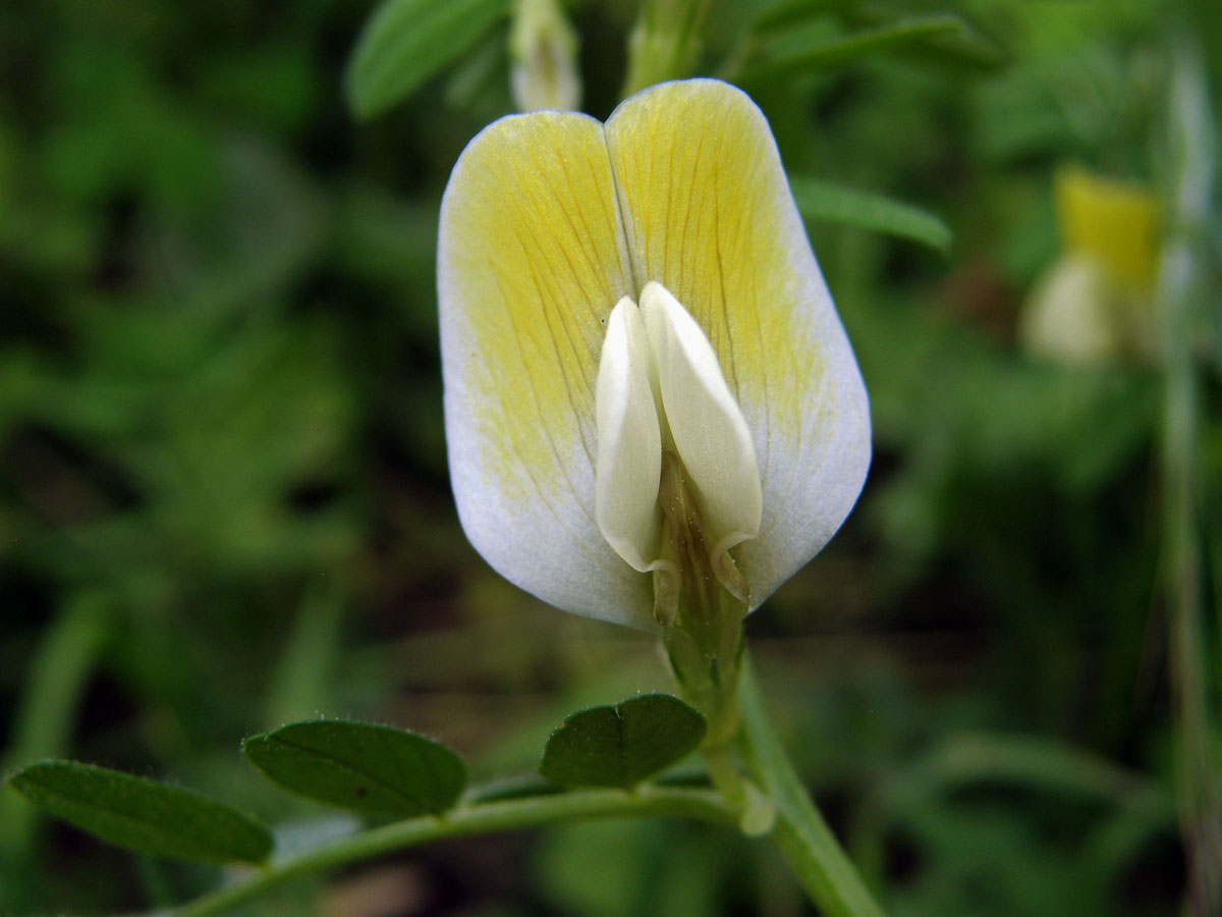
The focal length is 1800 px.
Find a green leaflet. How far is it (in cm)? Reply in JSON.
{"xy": [143, 812], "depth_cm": 7.8}
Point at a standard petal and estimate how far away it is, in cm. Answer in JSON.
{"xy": [747, 304], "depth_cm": 7.0}
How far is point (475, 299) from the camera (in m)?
0.070
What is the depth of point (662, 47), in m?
0.083
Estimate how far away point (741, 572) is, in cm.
7.3
